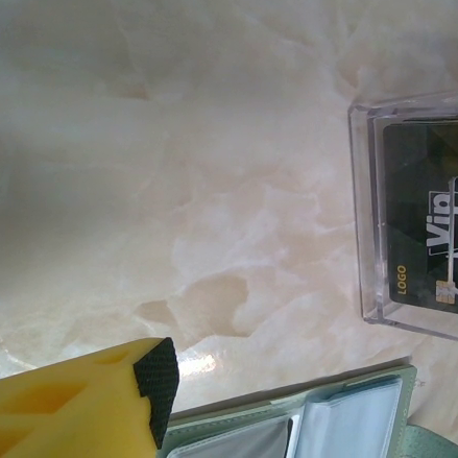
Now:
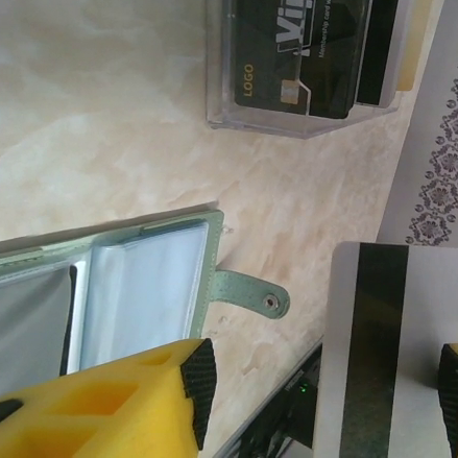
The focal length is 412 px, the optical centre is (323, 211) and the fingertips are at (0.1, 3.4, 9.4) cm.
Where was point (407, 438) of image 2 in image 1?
out of view
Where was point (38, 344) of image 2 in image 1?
out of view
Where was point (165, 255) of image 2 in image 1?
[362, 410]
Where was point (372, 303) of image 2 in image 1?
out of view
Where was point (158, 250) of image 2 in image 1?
[356, 406]
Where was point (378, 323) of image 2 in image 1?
out of view
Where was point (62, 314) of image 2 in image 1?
out of view
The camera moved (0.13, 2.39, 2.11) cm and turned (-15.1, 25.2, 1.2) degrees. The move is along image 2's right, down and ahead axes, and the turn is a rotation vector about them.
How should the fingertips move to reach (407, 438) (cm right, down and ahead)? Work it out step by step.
Match in image 1: out of view, so can't triangulate
Depth by eye ≈ 8.7 cm
Right of the camera = (x - centre x) × depth / focal length = (407 - 323) × 8.7 / 412 = 1.8 cm
Down from the camera = (y - centre y) × depth / focal length = (438 - 211) × 8.7 / 412 = 4.8 cm
From the fingertips = (right, down, depth) - fingertips = (1.8, 4.8, 8.7) - (0.1, 3.4, 9.4) = (1.7, 1.4, -0.7) cm
Would the fingertips close on that exact spot? yes
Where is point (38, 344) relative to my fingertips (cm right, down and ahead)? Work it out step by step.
Match in image 1: out of view, so can't triangulate
Depth by eye ≈ 14.6 cm
Right of the camera ≈ -10.3 cm
Down from the camera ≈ 4.8 cm
From the fingertips = (right, down, depth) - fingertips = (-10.3, 4.8, 14.6) - (0.1, 3.4, 9.4) = (-10.4, 1.4, 5.2) cm
Would the fingertips close on that exact spot? no
